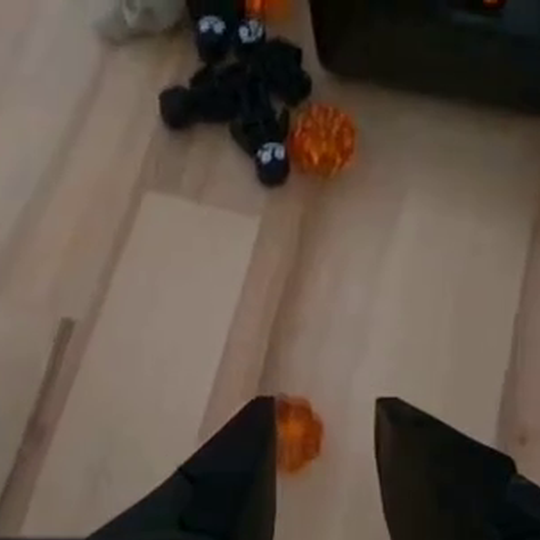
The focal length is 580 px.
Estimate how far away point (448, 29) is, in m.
0.160
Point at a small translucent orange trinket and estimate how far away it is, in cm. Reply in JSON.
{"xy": [296, 419], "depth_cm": 18.4}
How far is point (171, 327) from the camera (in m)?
0.191
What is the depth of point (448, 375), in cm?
19.2
